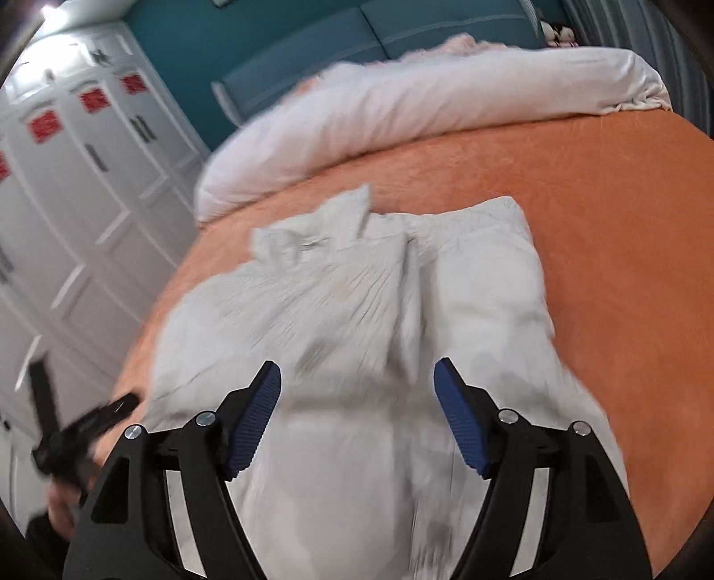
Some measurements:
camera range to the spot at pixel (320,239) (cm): 35
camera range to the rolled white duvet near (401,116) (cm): 52
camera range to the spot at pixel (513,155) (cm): 37
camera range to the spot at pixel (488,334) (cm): 17
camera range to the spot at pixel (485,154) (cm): 41
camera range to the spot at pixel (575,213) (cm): 24
